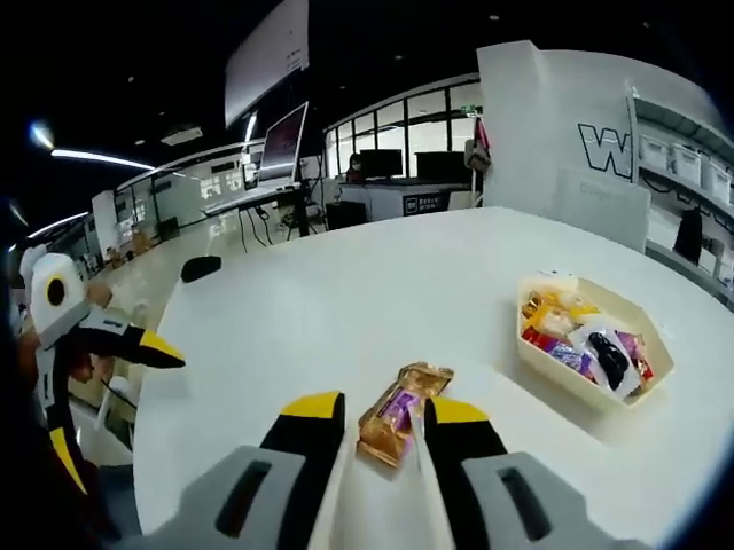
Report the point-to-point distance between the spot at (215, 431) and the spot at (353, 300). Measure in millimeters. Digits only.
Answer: 211
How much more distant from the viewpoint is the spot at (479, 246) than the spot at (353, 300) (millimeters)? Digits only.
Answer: 171
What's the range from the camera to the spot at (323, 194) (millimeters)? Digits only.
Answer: 4320
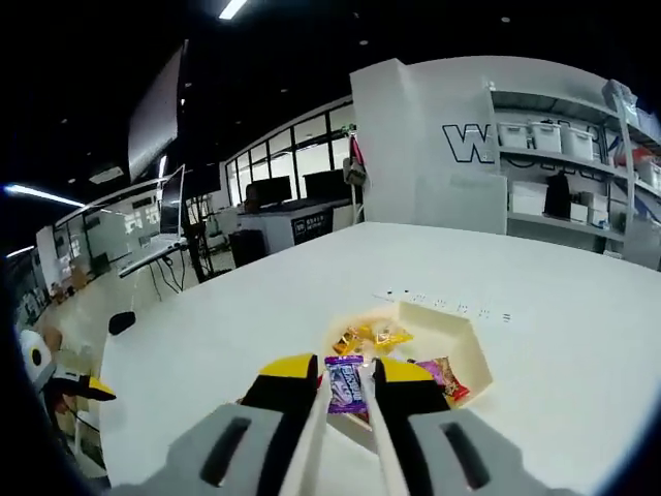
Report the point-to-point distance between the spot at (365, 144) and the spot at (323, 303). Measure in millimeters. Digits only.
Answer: 2410
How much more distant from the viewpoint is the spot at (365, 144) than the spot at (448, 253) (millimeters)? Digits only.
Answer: 1735
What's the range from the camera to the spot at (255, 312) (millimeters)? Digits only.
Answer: 392
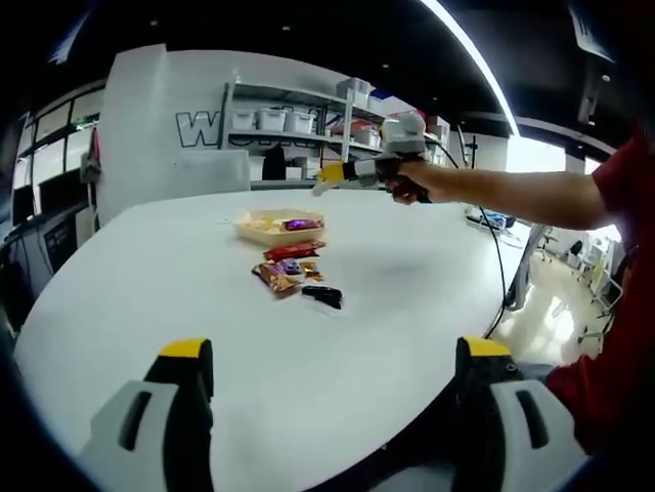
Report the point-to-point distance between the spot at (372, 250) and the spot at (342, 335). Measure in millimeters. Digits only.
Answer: 247
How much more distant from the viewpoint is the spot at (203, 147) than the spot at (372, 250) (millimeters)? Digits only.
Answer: 1581
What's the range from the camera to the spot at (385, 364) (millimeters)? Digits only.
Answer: 169
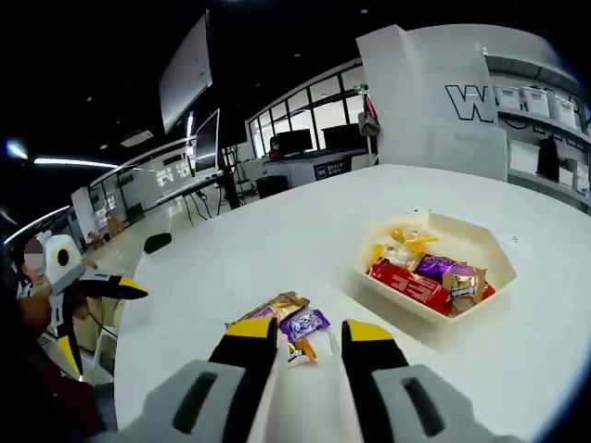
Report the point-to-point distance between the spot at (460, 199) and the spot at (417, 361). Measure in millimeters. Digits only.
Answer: 463
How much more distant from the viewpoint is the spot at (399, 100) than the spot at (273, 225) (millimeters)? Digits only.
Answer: 1326
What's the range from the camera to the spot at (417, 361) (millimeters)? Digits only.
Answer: 103
